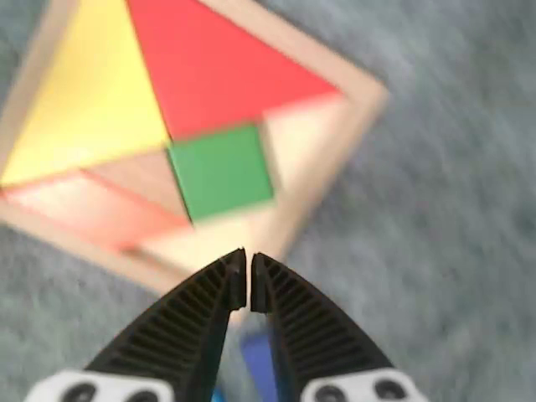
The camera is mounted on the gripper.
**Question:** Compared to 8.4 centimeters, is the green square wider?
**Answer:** no

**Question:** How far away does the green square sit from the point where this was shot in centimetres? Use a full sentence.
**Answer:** The camera sees the green square at a depth of 15.2 centimeters.

